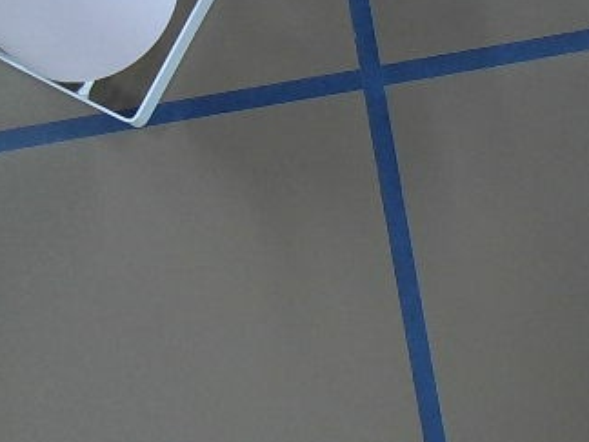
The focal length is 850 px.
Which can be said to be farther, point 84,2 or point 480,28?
point 480,28

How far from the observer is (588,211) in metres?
0.383

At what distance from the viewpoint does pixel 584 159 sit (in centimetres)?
38.4

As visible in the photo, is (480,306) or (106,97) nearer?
(480,306)

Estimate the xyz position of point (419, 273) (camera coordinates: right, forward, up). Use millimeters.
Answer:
(58, 392, -25)

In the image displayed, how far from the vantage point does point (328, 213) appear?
400 mm

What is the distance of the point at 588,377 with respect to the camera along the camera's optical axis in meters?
0.379

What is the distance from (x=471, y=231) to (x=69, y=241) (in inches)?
7.46

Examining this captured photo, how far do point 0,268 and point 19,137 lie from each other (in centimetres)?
6.3

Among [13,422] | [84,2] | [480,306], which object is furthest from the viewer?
[13,422]

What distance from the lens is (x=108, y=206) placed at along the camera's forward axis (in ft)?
1.358

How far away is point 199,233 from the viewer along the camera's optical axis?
0.407 m

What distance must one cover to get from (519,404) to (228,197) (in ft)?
0.549

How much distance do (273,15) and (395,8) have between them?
58 millimetres

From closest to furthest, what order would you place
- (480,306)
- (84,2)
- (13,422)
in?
1. (84,2)
2. (480,306)
3. (13,422)

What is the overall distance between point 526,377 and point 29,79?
0.899ft

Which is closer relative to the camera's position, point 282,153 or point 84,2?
point 84,2

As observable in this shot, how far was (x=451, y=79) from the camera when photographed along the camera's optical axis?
395 mm

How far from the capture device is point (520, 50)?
39.1cm

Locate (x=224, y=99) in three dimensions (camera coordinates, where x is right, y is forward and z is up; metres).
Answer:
(-0.033, 0.410, 0.058)

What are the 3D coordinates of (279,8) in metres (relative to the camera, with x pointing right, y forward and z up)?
(-0.007, 0.408, 0.101)

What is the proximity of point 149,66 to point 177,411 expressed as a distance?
16.3 centimetres

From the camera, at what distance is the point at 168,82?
413 millimetres
